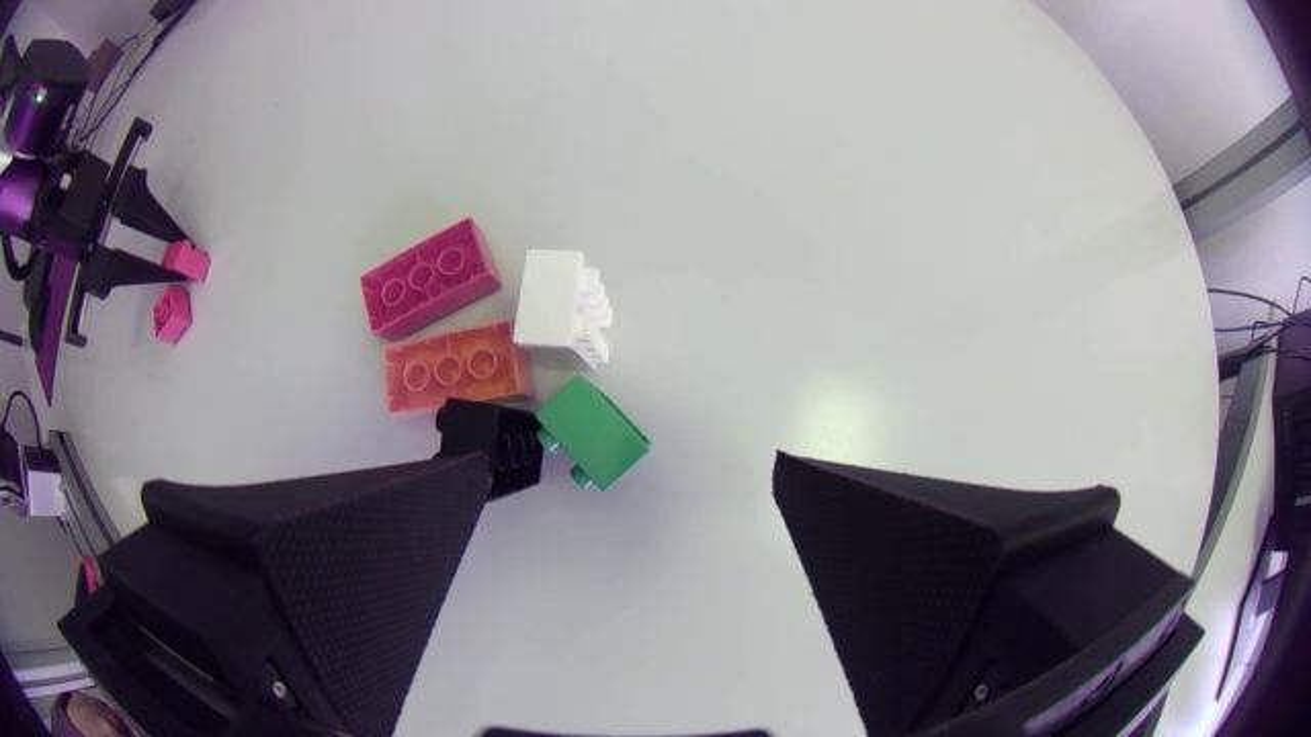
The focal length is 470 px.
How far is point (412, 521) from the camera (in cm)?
7.5
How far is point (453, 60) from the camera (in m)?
0.245
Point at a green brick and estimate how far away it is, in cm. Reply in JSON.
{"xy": [595, 432], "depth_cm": 13.5}
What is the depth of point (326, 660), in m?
0.044
